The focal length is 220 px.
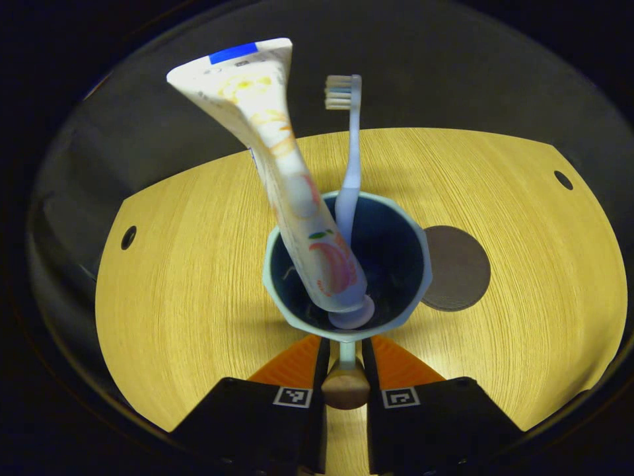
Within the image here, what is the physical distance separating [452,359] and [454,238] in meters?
0.136

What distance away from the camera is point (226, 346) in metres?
0.176

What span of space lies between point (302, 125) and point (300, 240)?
0.976ft

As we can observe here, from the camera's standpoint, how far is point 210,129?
0.910 feet

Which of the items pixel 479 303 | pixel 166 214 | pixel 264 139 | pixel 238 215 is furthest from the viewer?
pixel 166 214

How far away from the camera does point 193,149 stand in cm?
31.1

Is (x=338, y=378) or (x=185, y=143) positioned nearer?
(x=338, y=378)

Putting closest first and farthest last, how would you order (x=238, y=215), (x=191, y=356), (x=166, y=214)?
(x=191, y=356), (x=238, y=215), (x=166, y=214)

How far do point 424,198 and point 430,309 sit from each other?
0.137 metres

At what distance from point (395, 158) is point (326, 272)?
0.786 ft

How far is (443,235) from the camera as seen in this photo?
18.6cm

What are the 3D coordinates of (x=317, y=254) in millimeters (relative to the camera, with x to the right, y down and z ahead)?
(0, 7, 79)

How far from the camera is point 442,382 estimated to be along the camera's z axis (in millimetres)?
57

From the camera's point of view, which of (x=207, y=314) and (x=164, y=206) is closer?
(x=207, y=314)

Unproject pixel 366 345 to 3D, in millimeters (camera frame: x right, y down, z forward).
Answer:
(28, 75, 112)

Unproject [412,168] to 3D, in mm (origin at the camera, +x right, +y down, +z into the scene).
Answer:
(119, -102, 236)

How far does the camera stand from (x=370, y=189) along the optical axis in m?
0.235

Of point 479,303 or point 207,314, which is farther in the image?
point 207,314

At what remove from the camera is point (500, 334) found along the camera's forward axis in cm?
12.3

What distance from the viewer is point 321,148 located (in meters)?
0.292

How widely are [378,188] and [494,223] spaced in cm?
14.8

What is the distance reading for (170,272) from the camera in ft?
0.778

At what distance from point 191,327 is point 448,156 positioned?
1.356 feet
